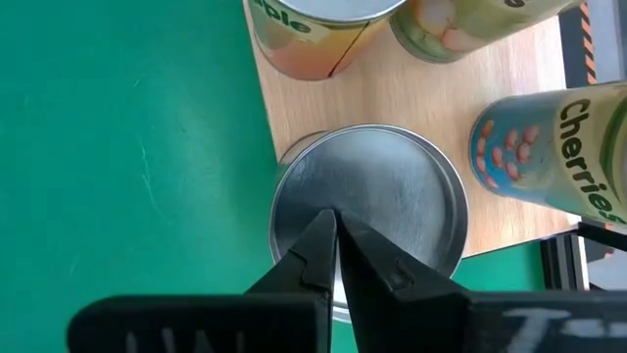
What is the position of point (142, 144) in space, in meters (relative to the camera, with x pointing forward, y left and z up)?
(0.229, 0.122, 0.022)

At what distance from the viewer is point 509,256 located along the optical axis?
0.874 ft

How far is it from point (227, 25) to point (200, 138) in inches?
3.28

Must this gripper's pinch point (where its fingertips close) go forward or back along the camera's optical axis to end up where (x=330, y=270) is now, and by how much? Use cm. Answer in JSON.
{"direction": "back", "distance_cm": 4.2}

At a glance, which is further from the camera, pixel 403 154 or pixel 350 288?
pixel 403 154

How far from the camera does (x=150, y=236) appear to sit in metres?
0.236

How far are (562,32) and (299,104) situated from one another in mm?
187

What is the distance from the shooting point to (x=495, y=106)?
19.9 centimetres

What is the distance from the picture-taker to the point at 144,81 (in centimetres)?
22.5

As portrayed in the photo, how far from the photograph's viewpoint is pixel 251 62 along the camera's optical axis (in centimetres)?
23.1

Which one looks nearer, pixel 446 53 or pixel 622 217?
pixel 622 217

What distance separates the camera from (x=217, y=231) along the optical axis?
241mm

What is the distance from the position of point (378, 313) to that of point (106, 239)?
9.30 inches

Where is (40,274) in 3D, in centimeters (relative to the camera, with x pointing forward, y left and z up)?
(23.1, 19.8, -7.2)

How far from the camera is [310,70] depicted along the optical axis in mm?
164

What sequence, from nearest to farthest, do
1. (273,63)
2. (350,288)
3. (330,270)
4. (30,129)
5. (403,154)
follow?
1. (330,270)
2. (350,288)
3. (403,154)
4. (273,63)
5. (30,129)

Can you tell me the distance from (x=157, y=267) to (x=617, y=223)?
269 mm

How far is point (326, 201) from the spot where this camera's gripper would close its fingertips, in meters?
0.011

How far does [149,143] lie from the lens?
0.229 metres

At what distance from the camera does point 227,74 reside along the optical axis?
230mm

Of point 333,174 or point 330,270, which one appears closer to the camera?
point 330,270

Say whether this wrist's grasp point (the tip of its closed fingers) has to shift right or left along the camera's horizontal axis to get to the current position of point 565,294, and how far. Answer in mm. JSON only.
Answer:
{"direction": "right", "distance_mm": 19}

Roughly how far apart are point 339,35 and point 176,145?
0.164m

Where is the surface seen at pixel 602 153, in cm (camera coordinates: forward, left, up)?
(12.0, -11.1, 0.8)

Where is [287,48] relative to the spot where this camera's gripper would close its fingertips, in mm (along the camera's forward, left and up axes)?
(29, 21, 73)

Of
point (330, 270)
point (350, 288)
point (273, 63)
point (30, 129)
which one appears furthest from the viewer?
point (30, 129)

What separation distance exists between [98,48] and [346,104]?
17.6cm
